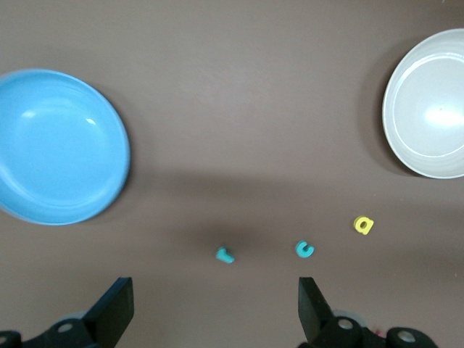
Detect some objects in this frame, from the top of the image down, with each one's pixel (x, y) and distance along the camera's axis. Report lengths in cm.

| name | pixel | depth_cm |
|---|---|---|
| white plate | [423, 104] | 39.4 |
| blue plate | [64, 149] | 37.6 |
| yellow plastic letter | [363, 225] | 42.3 |

